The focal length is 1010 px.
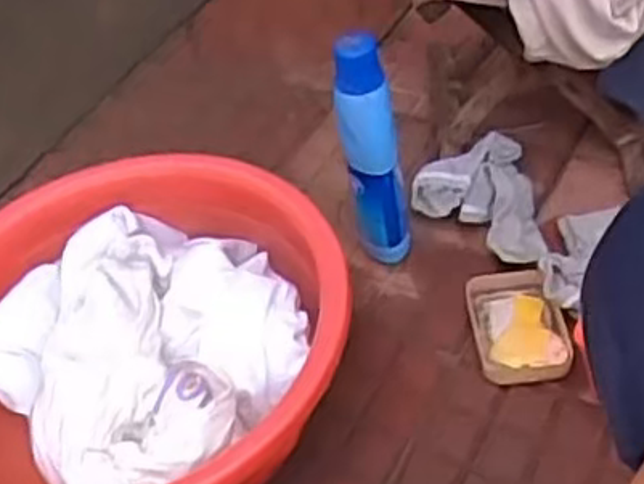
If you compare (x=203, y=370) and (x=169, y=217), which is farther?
(x=169, y=217)

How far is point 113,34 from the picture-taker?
5.427 ft

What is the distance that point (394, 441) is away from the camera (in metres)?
0.86

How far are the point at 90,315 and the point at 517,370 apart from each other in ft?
1.23

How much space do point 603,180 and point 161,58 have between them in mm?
595

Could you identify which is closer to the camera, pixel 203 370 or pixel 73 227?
pixel 203 370

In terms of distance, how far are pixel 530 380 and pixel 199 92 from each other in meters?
0.58

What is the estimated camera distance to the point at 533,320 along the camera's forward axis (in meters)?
0.94

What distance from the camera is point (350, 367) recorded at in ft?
3.06

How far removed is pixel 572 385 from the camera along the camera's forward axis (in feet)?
2.91

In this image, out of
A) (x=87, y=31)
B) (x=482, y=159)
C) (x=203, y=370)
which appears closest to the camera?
(x=203, y=370)

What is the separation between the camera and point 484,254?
3.327 feet

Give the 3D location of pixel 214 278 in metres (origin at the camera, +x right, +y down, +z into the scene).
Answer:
(-0.096, 0.032, 0.909)

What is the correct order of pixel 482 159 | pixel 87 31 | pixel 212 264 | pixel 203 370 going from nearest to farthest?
pixel 203 370 → pixel 212 264 → pixel 482 159 → pixel 87 31

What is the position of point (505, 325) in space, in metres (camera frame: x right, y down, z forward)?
(0.170, 0.077, 0.947)

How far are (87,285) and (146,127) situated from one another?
36.4cm

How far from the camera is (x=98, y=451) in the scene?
2.642ft

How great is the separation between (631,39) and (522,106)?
229 mm

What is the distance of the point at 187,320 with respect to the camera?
0.88 meters

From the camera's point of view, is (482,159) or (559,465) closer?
(559,465)

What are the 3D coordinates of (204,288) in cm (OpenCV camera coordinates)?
(-10.4, 4.1, 90.1)

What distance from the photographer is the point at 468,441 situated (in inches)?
33.76

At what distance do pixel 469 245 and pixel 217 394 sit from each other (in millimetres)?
334
